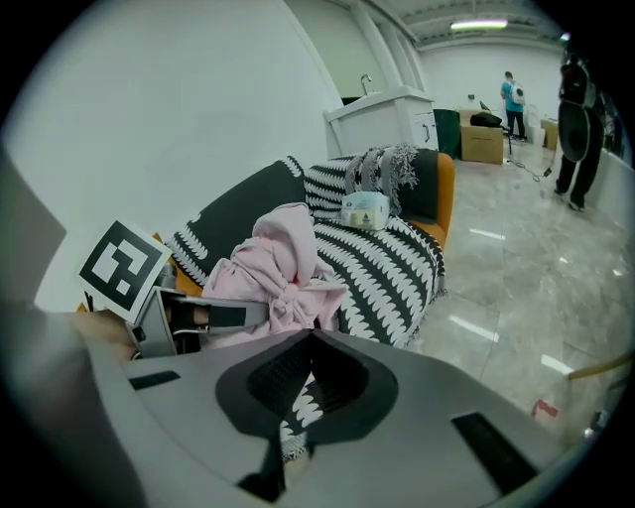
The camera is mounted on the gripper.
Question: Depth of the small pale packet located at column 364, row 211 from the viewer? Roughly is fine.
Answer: It's about 37 centimetres away.

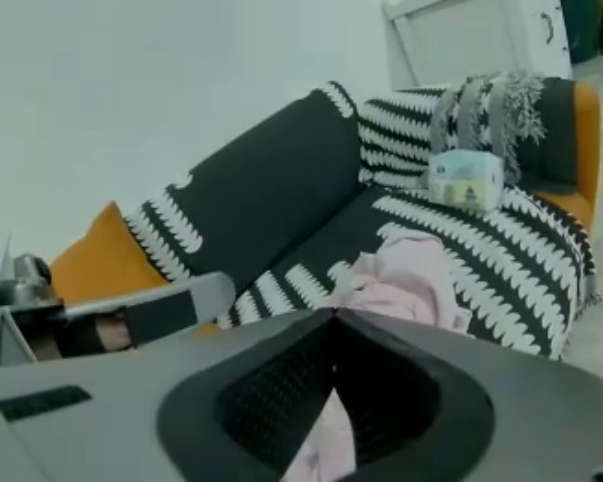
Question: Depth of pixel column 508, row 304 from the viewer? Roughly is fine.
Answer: It's about 31 centimetres away.

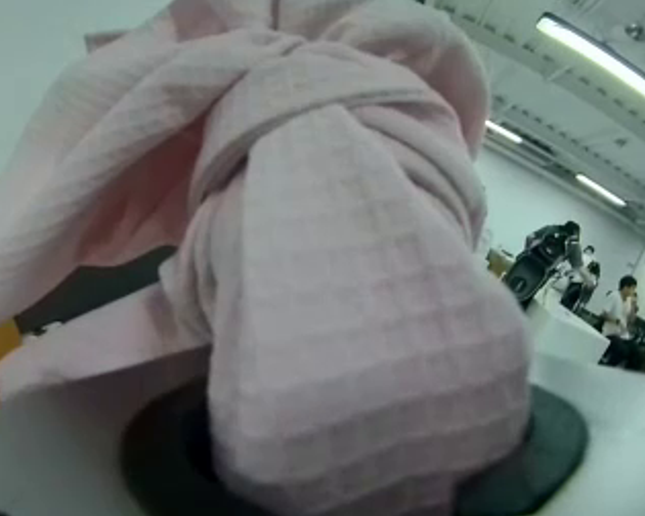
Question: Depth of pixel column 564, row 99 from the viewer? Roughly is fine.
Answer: It's about 227 centimetres away.

